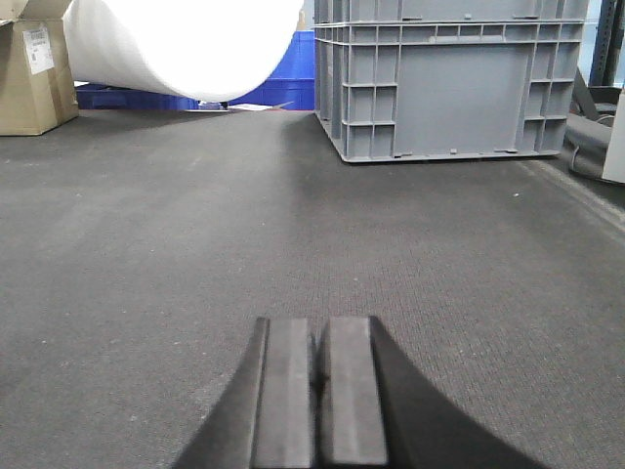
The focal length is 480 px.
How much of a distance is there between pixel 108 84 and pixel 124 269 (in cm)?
105.1

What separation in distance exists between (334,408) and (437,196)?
25.30 inches

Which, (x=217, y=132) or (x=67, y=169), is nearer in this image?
(x=67, y=169)

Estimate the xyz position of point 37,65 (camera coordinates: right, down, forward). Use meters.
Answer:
(-0.612, -0.341, 1.094)

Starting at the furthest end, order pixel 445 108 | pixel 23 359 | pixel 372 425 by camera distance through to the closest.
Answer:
1. pixel 445 108
2. pixel 23 359
3. pixel 372 425

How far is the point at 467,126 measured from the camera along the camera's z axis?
0.835 m

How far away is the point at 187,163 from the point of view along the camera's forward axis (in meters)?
0.874

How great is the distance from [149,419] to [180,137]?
0.845 metres

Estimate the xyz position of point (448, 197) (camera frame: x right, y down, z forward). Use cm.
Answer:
(19.6, -2.9, 69.0)

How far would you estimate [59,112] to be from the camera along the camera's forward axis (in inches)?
47.20

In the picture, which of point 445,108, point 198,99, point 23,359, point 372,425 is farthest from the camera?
point 198,99

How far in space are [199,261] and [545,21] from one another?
659 mm

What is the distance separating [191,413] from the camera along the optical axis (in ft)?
1.018

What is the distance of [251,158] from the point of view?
0.900 metres

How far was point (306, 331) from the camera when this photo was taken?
0.099 m

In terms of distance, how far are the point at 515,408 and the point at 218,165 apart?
0.659 m

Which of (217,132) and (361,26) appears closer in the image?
(361,26)

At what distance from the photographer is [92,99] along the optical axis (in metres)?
1.460

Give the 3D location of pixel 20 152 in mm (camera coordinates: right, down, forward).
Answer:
(-562, -127, 947)

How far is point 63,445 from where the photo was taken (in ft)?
0.946

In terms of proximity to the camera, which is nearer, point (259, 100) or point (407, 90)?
point (407, 90)

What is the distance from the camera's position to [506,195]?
0.695m

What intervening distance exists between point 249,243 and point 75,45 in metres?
1.020
